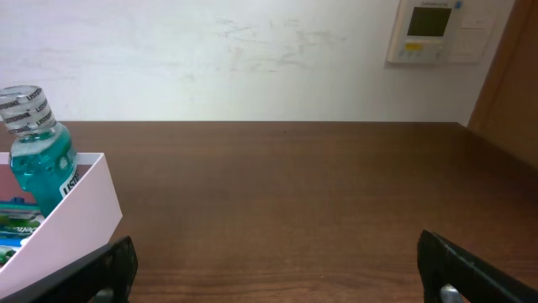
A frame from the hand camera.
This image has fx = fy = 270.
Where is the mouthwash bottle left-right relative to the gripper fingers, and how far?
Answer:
0.186 meters left
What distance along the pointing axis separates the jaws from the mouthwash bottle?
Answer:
0.130 meters
